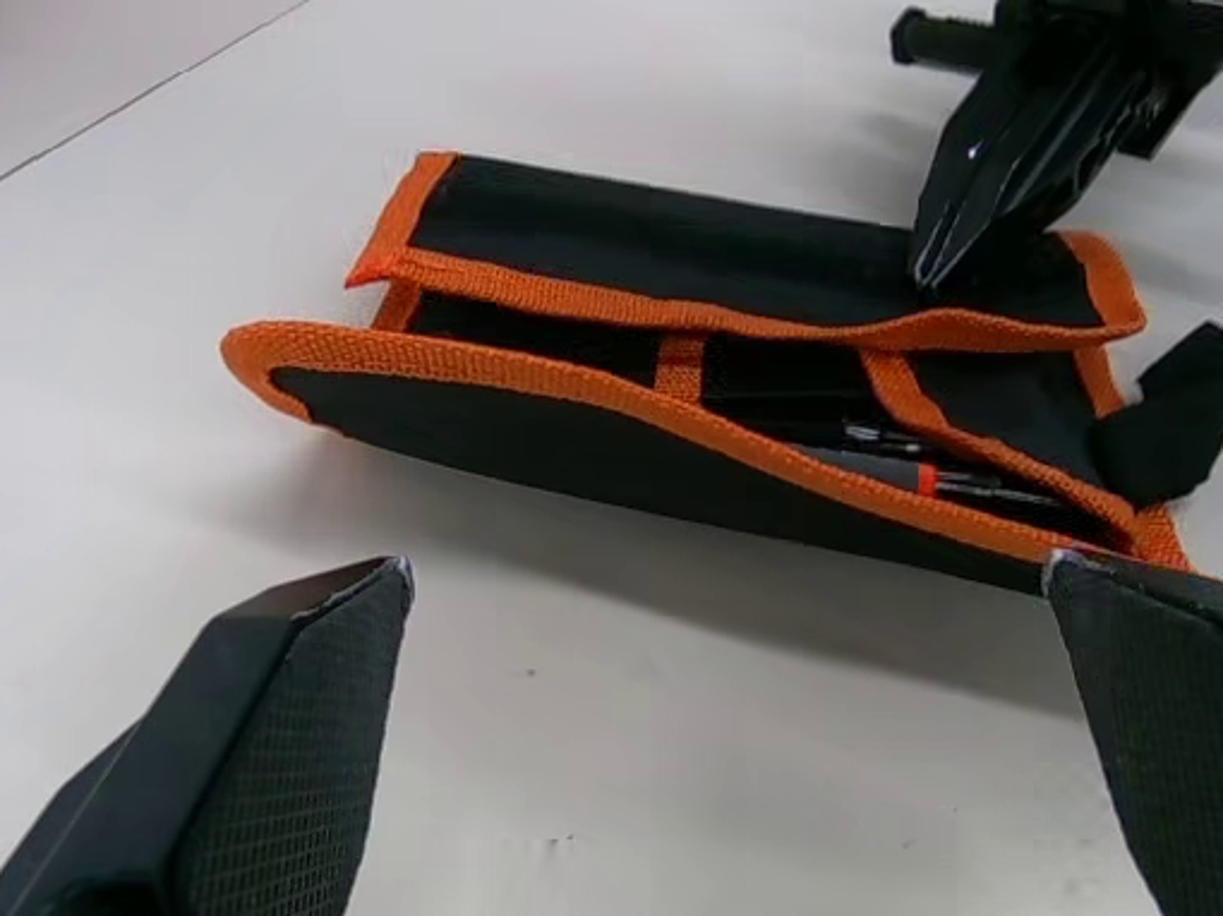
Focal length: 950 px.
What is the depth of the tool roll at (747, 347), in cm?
20.0
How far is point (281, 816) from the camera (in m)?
0.069
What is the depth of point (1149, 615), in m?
0.083
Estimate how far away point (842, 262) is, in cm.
22.0
